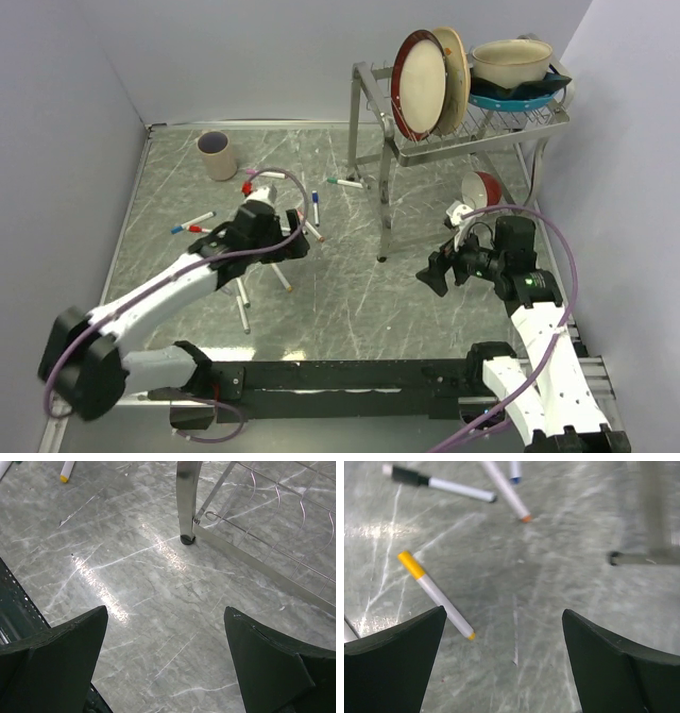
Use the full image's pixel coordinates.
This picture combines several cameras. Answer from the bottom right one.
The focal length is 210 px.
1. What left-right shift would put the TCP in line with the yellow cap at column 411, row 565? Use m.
Just about 0.098 meters to the left.
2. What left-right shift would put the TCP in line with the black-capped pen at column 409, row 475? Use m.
Just about 0.095 meters to the left.
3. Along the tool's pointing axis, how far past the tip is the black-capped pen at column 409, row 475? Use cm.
That'd be 12.7 centimeters.
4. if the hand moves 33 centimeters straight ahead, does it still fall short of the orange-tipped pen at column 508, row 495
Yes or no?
No
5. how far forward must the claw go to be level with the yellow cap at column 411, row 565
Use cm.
6.9 centimeters.
